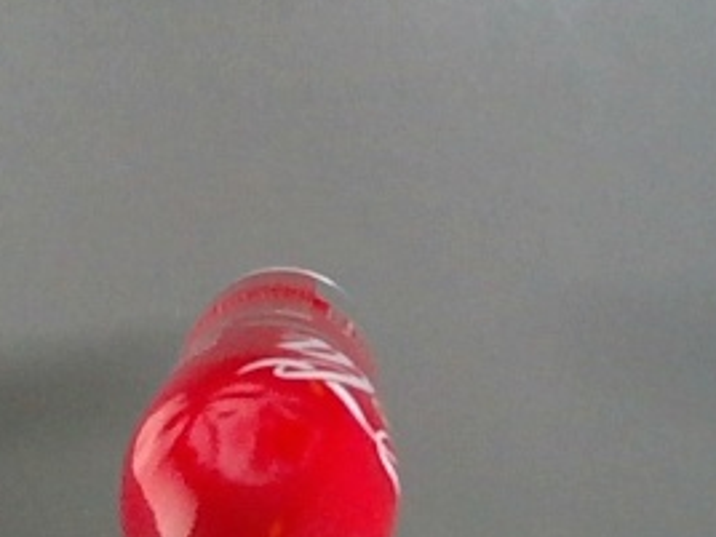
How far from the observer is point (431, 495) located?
579 mm

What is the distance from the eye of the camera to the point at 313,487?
0.167 meters

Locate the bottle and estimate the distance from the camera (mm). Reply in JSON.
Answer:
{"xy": [263, 439], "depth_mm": 172}

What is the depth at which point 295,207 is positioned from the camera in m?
0.540

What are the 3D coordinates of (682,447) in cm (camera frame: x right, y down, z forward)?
(18.2, 10.1, 59.2)

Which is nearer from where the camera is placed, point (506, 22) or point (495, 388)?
point (506, 22)

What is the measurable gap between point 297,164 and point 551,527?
0.252 m

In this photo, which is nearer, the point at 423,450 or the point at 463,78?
the point at 463,78

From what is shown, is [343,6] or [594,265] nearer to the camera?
[343,6]

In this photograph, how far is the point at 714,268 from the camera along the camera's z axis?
574 mm

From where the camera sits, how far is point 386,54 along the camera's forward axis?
1.744ft

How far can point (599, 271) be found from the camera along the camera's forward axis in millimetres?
567

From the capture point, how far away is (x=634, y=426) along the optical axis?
1.923 ft

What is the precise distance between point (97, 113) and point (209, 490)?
1.271 ft

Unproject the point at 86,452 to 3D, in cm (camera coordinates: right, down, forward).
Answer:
(-14.8, 10.0, 55.0)

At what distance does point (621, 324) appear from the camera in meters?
0.574

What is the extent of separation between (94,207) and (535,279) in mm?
237

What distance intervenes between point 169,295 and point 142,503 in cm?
37.3
